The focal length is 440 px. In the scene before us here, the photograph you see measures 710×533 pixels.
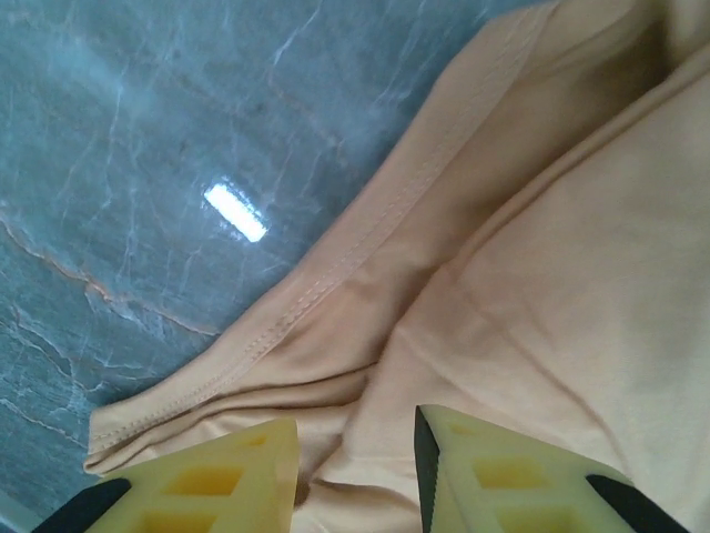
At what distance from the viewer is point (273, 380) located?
0.452 ft

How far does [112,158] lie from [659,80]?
0.14 m

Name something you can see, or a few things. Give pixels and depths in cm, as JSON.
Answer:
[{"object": "stitched hem", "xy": [366, 239], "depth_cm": 11.7}]

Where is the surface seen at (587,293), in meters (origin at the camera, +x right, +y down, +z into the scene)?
(0.054, 0.006, 0.098)

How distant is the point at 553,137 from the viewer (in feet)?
0.33

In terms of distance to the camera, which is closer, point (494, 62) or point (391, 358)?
point (494, 62)

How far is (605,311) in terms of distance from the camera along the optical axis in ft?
0.33

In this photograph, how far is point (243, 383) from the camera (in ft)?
0.46

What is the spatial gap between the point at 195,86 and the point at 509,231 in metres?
0.08

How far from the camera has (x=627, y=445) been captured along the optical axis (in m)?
0.11

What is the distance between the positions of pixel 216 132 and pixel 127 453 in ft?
0.37

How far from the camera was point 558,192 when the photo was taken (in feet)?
0.31

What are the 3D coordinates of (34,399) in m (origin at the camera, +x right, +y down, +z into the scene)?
(-0.118, 0.049, 0.161)

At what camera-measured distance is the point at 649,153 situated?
8.7 centimetres

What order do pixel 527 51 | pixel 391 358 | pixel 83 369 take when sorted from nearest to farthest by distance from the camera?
pixel 527 51 → pixel 391 358 → pixel 83 369

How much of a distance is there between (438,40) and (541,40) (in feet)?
0.07

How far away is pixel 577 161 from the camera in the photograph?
0.310ft

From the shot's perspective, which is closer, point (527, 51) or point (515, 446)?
point (515, 446)
